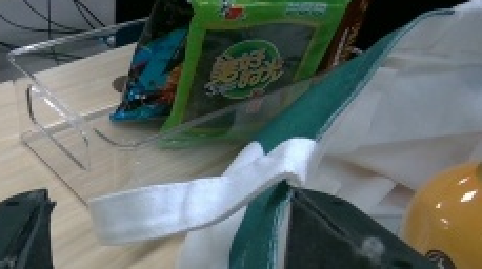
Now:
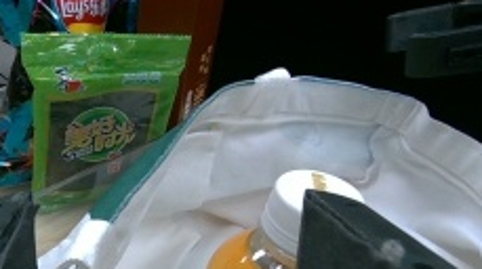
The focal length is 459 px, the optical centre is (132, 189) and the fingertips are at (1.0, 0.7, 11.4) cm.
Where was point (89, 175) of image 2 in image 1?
[228, 113]
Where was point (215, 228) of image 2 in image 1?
[358, 178]
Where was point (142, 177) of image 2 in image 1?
[343, 100]
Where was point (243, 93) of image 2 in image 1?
[436, 25]
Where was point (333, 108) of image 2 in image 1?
out of view
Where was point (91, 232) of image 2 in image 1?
[298, 148]
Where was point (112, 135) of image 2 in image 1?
[259, 71]
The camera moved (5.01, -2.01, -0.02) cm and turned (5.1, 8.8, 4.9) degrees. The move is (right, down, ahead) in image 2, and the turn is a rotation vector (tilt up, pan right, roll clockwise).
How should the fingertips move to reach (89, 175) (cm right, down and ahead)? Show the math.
In image 1: (228, 113)
Lens distortion: small
With the camera's turn undone = (228, 113) rotated by (-5.1, -8.8, -4.9) degrees = (151, 151)
Disparity in x = 151 - 89 = 62 px
Pixels from centre = 151 - 132 = 19 px
Depth = (focal length * move right - pixels from centre * move ahead) / disparity = (459 * 5.01 - 19 * (-0.02)) / 62 = (2299.59 - (-0.38)) / 62 = 2299.97 / 62 = 37.1 cm
Right of the camera = (x - centre x) * depth / focal length = (89 - 132) * 37.1 / 459 = -3.5 cm
Down from the camera = (y - centre y) * depth / focal length = (175 - 189) * 37.1 / 459 = -1.1 cm
From the fingertips = (right, down, depth) - fingertips = (-3.5, -1.1, 37.1) - (1.0, 0.7, 11.4) = (-4.5, -1.8, 25.7) cm
Between the fingers? no
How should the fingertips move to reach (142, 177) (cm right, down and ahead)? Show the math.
In image 1: (343, 100)
Lens distortion: small
With the camera's turn undone = (343, 100) rotated by (-5.1, -8.8, -4.9) degrees = (254, 132)
Disparity in x = 254 - 142 = 112 px
Pixels from centre = 254 - 132 = 122 px
Depth = (focal length * move right - pixels from centre * move ahead) / disparity = (459 * 5.01 - 122 * (-0.02)) / 112 = (2299.59 - (-2.44)) / 112 = 2302.03 / 112 = 20.6 cm
Right of the camera = (x - centre x) * depth / focal length = (142 - 132) * 20.6 / 459 = 0.4 cm
Down from the camera = (y - centre y) * depth / focal length = (177 - 189) * 20.6 / 459 = -0.5 cm
From the fingertips = (right, down, depth) - fingertips = (0.4, -0.5, 20.6) - (1.0, 0.7, 11.4) = (-0.6, -1.2, 9.2) cm
Between the fingers? no
